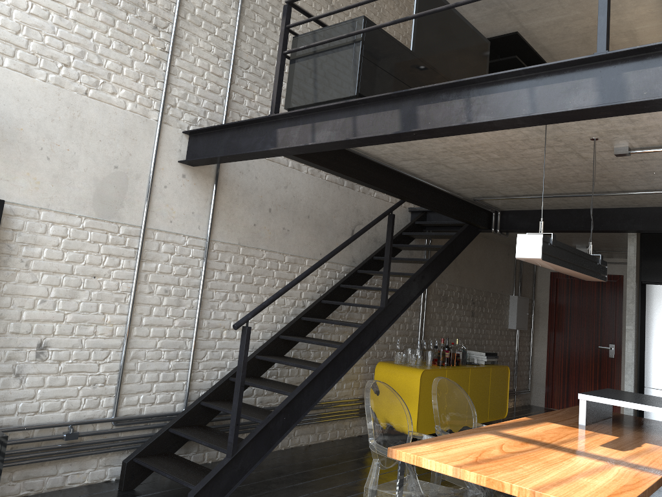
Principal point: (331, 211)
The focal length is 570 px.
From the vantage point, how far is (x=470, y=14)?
765 cm

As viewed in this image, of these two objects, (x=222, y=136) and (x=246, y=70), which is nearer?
(x=222, y=136)

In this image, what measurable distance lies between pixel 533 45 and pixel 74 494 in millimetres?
7796

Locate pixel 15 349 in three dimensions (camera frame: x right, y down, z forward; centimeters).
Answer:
(-189, 83, 342)

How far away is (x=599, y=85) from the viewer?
2.47 m

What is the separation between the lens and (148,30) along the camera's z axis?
4.15 meters

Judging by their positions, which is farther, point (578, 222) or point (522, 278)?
point (522, 278)

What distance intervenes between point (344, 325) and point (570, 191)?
2.24m

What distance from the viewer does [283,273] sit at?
5.16 m

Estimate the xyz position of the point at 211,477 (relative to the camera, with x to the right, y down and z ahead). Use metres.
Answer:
(-0.70, 1.56, 3.36)

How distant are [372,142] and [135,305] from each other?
2081mm

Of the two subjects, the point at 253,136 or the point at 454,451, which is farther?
the point at 253,136

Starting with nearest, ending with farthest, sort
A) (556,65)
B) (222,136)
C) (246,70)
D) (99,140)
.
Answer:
(556,65) < (99,140) < (222,136) < (246,70)

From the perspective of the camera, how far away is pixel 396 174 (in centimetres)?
473

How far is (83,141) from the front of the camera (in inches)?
148

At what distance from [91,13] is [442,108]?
2.47 metres

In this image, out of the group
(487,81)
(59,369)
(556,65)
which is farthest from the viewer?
(59,369)

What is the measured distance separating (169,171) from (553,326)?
7.49 meters

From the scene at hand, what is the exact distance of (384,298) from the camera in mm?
4753

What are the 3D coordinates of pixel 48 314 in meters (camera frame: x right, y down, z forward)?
(-1.76, 0.65, 3.57)

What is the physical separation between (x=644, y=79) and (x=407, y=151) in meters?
1.96

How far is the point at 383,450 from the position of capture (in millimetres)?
2734

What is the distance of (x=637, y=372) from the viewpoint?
6001 mm
